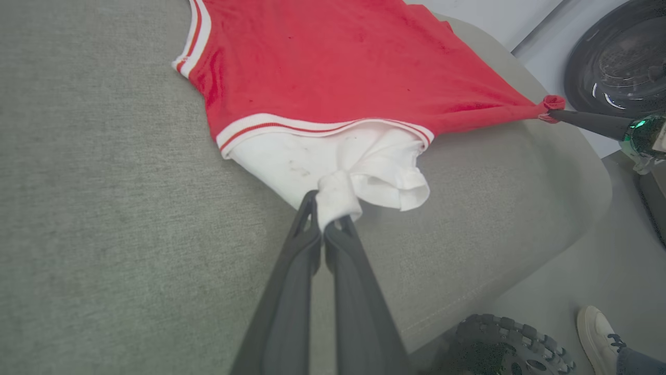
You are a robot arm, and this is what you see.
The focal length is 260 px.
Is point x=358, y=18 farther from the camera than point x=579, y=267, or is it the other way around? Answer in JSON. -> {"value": "point x=579, y=267"}
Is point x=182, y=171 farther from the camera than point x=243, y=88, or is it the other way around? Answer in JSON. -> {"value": "point x=243, y=88"}
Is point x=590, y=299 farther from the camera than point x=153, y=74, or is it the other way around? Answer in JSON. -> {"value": "point x=590, y=299"}
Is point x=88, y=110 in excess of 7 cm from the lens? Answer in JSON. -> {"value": true}
